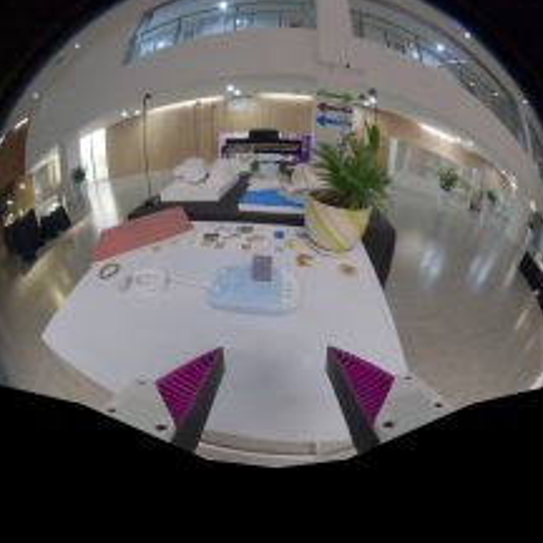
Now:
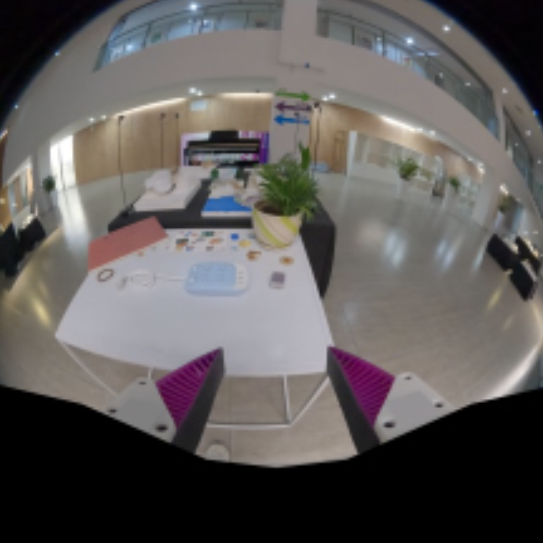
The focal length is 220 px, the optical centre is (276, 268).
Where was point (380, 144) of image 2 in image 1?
[421, 153]
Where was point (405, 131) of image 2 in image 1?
[444, 141]
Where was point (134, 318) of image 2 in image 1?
[132, 333]
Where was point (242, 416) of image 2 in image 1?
[264, 442]
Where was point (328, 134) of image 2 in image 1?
hidden
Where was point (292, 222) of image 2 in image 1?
[359, 219]
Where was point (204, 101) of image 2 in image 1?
[243, 101]
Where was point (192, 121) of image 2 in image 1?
[230, 121]
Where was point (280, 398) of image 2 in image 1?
hidden
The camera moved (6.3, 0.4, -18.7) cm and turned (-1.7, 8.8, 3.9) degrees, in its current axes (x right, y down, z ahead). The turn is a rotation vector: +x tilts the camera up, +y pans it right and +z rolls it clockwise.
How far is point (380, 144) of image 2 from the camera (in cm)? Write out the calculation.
In image 1: (421, 153)
Lens distortion: too large to triangulate
Depth by eye ≈ 501.7 cm
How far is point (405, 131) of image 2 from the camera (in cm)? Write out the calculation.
In image 1: (444, 141)
Lens distortion: too large to triangulate
Depth by eye ≈ 476.8 cm
